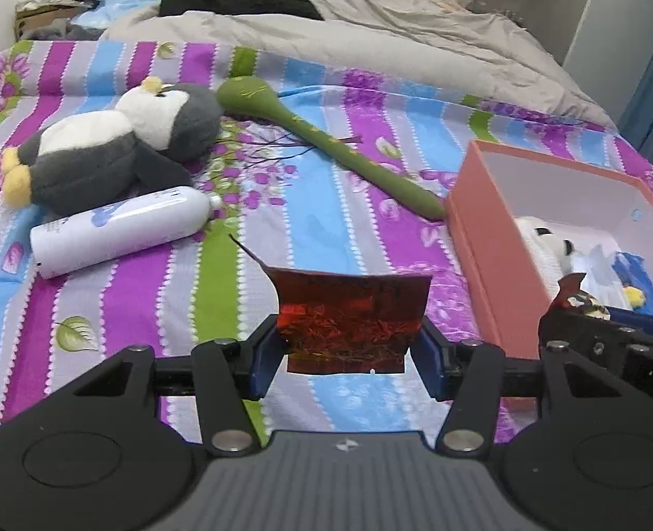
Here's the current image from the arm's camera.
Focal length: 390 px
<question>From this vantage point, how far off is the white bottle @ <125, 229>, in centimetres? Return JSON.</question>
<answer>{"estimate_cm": 38.8}</answer>
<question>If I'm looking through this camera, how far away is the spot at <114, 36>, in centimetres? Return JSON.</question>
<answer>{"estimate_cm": 63.8}</answer>
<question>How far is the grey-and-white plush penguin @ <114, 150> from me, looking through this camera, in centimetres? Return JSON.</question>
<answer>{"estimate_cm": 40.4}</answer>
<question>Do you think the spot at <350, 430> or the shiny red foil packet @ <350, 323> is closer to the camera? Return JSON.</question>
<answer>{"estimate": "shiny red foil packet @ <350, 323>"}</answer>
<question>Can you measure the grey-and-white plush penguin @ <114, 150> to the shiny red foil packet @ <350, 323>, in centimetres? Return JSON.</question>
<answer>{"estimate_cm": 40.2}</answer>
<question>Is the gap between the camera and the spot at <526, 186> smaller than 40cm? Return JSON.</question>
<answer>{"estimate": false}</answer>
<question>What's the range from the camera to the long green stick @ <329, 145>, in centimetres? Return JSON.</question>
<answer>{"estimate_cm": 56.6}</answer>
